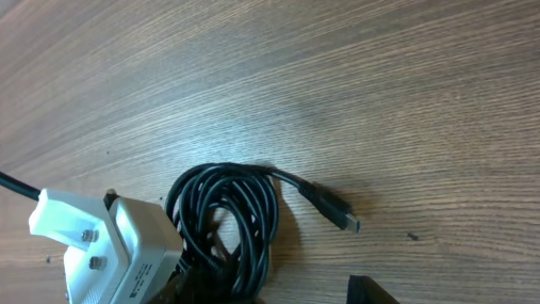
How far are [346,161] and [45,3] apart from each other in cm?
48.1

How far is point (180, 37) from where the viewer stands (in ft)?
1.101

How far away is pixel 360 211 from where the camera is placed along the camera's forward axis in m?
0.231

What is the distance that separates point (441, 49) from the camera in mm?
213

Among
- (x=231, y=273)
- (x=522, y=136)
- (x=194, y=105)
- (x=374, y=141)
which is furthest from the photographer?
(x=194, y=105)

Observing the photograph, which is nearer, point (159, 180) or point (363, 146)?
point (363, 146)

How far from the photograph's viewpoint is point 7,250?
1.611ft

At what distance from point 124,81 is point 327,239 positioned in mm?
276

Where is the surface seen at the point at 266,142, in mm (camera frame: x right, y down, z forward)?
(-2, -7, 275)

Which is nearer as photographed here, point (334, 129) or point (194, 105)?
point (334, 129)

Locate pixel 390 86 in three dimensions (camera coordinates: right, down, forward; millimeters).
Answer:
(79, -43, 227)

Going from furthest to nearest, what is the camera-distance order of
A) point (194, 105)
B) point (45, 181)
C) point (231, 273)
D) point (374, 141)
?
1. point (45, 181)
2. point (194, 105)
3. point (231, 273)
4. point (374, 141)

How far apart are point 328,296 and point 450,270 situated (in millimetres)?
82

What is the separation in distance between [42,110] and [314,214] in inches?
16.30

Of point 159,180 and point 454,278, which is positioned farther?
point 159,180

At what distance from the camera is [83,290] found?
16.4cm

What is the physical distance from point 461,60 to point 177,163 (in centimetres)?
24.3

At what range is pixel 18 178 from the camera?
48.8cm

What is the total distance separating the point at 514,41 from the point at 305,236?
177 millimetres

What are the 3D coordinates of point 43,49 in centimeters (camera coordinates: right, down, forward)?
(-30.7, -13.8, 47.5)

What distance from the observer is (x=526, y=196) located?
0.184m

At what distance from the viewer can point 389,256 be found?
0.718 feet

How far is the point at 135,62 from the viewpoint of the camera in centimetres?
36.8
